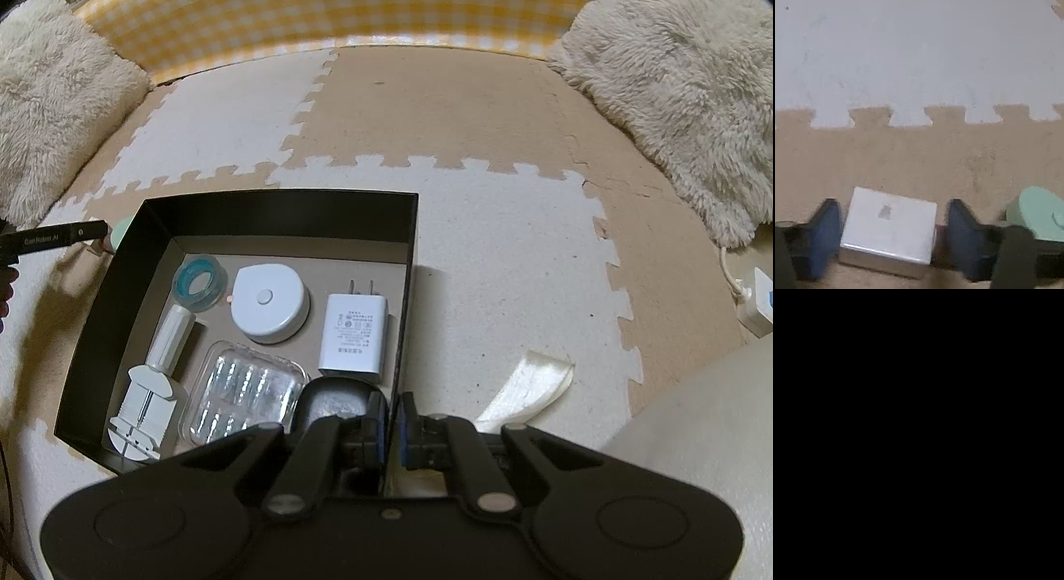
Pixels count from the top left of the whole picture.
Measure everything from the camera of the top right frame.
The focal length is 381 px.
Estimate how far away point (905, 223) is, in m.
0.163
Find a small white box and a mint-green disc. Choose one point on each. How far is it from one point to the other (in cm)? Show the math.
Small white box: pixel (889, 232), depth ≈ 16.0 cm
Mint-green disc: pixel (1045, 219), depth ≈ 16.5 cm
Offset across the image ≈ 7.3 cm
Depth offset = 16.5 - 16.0 = 0.5 cm
Total distance = sqrt(offset across the image^2 + depth offset^2) = sqrt(7.3^2 + 0.5^2) = 7.3 cm
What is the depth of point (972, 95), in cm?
25.2
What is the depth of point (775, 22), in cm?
28.2
